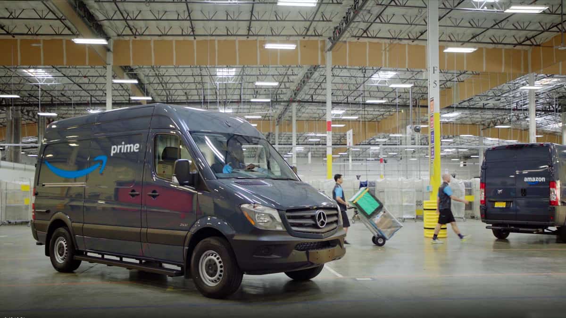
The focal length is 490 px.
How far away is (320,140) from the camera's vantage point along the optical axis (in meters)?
50.1

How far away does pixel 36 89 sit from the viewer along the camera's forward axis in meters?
31.0

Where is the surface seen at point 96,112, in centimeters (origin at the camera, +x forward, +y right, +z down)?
(769, -295, -73)

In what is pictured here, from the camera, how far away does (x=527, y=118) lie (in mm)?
37562

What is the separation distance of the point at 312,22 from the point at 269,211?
1749 centimetres

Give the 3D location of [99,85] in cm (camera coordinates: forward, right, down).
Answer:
(3092, -1164, -465)

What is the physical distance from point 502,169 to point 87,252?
9.56 meters

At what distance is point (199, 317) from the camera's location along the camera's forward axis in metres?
4.88

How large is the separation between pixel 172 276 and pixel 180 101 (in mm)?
29283

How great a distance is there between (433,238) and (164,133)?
810cm

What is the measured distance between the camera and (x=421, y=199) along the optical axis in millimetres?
22000

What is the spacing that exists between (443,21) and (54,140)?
717 inches

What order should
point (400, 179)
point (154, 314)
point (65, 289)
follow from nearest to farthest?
point (154, 314) < point (65, 289) < point (400, 179)

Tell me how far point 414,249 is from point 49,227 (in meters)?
7.39

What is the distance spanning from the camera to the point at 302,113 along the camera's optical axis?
41.0 metres

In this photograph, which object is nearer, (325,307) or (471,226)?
(325,307)

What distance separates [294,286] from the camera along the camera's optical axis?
21.6 feet

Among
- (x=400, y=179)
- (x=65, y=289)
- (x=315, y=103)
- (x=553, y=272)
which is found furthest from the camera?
(x=315, y=103)

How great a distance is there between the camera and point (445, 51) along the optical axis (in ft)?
71.4

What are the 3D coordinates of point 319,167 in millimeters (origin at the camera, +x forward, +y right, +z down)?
(54219, 4020, 998)

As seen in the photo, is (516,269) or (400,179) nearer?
(516,269)

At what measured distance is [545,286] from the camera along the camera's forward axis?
21.4ft

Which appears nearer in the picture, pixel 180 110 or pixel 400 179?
pixel 180 110
